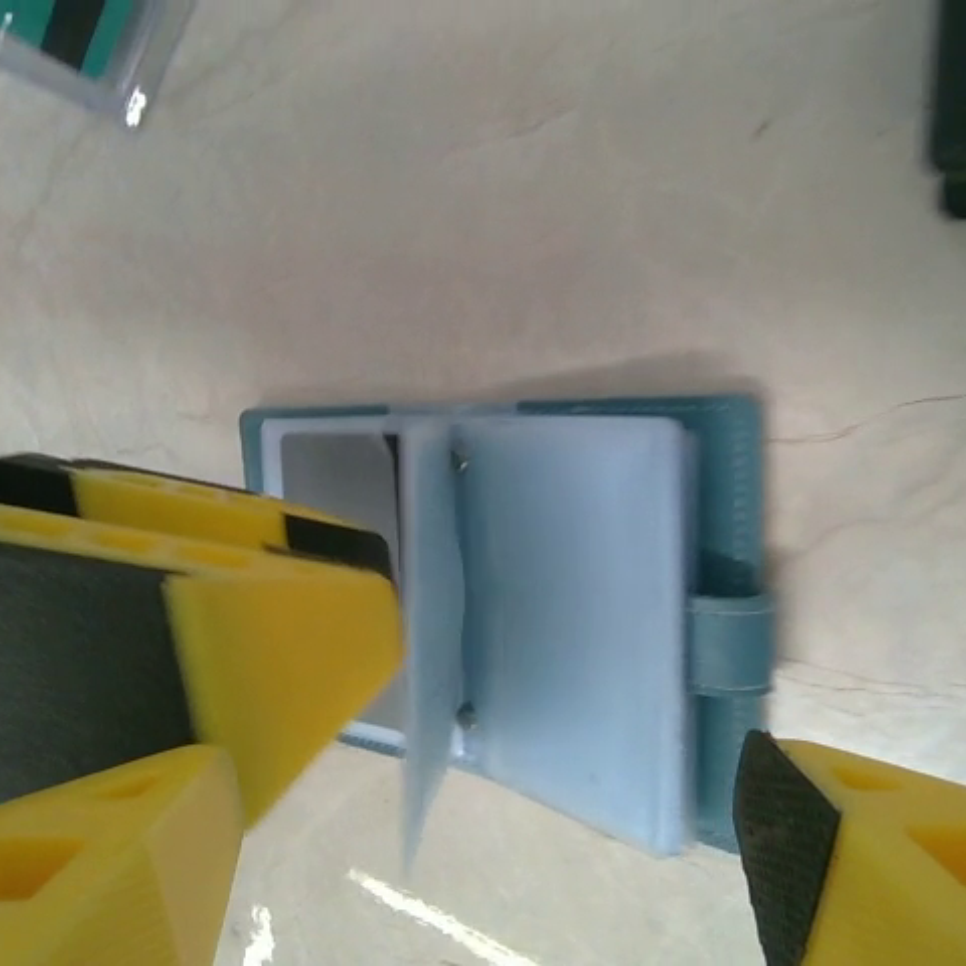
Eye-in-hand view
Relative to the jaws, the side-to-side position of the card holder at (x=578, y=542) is 0.021m right.
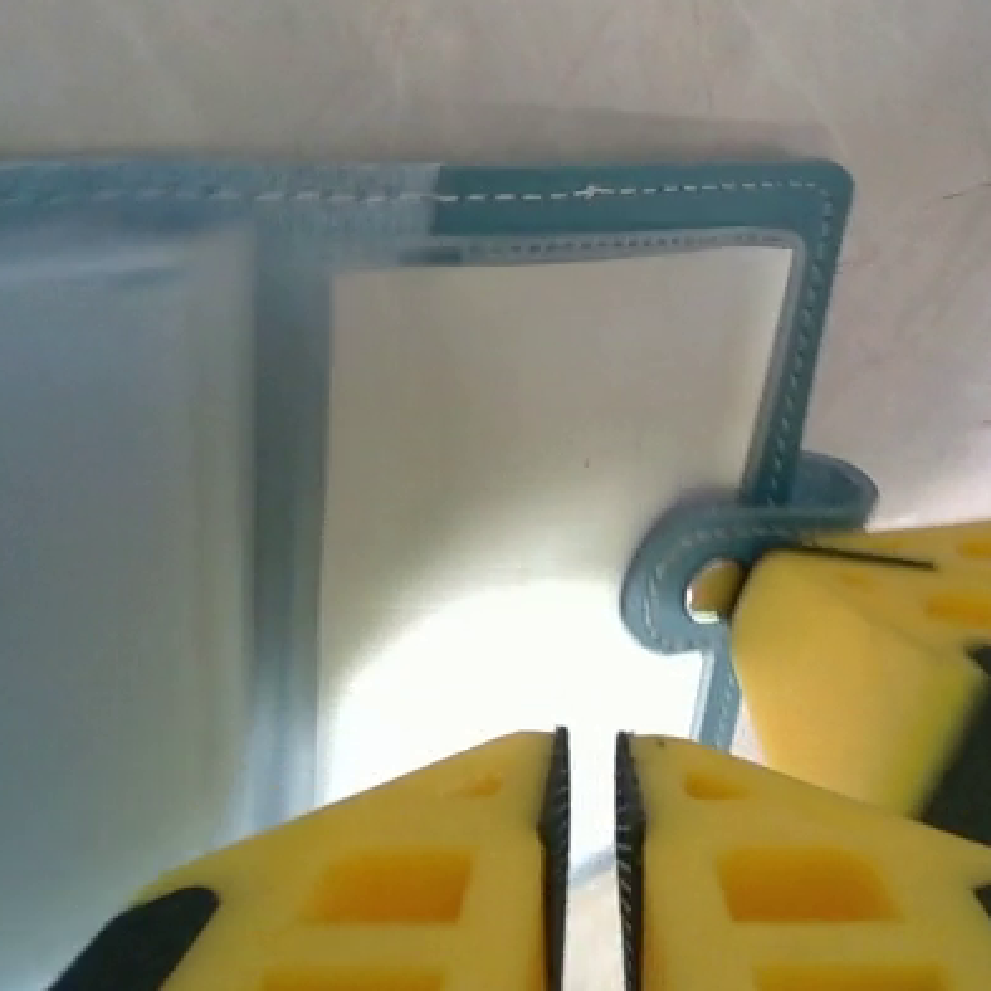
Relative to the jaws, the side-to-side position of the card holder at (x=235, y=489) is 0.033m left.
